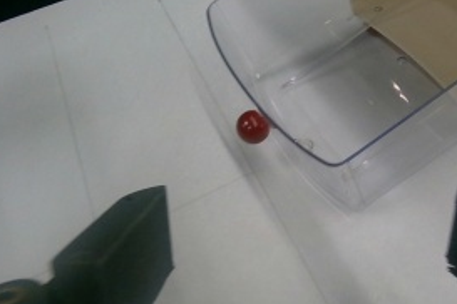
the red knob at (x=253, y=127) est. width: 0.017 m
